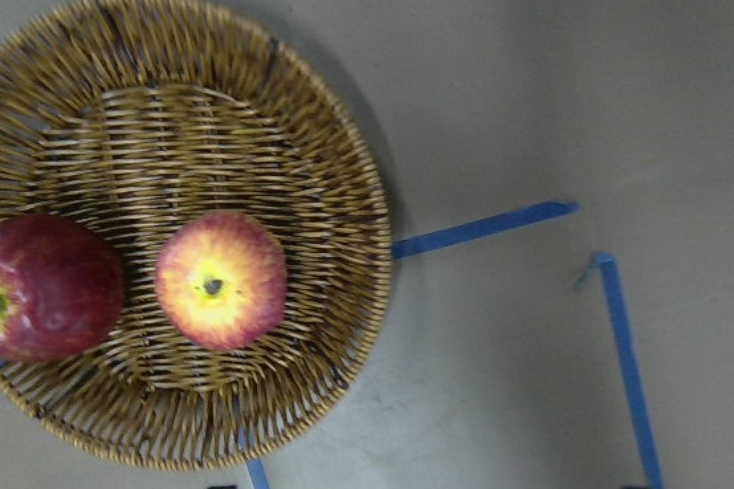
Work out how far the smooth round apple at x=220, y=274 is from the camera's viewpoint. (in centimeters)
30.0

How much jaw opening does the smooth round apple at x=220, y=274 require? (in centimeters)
6.6

